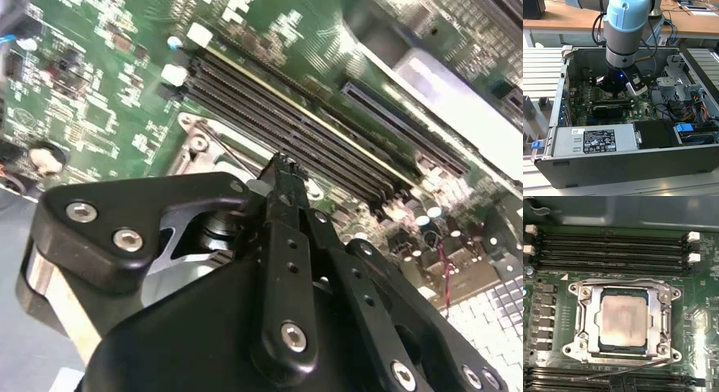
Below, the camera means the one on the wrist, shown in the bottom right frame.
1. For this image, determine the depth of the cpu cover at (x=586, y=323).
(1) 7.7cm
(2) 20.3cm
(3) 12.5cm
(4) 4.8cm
2
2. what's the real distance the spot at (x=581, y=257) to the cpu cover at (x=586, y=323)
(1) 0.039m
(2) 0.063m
2
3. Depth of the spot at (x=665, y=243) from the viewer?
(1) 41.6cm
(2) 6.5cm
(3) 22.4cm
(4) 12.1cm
3
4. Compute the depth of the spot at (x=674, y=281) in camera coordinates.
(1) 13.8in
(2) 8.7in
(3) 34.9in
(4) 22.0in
2
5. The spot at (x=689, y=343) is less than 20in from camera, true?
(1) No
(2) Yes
2
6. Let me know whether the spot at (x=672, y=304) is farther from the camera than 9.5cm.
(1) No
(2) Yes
2
